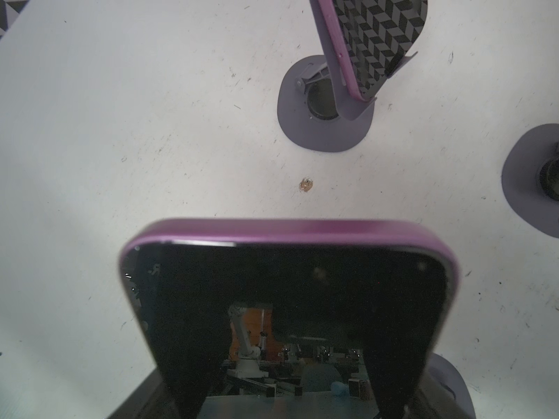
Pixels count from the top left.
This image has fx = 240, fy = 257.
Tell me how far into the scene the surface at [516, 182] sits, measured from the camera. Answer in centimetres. 19.7
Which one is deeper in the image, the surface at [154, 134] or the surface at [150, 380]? surface at [154, 134]
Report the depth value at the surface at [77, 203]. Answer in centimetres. 20.9
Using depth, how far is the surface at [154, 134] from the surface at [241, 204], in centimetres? 10.5
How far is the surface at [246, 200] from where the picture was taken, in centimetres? 20.2
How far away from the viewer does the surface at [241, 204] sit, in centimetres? 20.1
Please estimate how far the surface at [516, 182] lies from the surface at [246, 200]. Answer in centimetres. 22.0
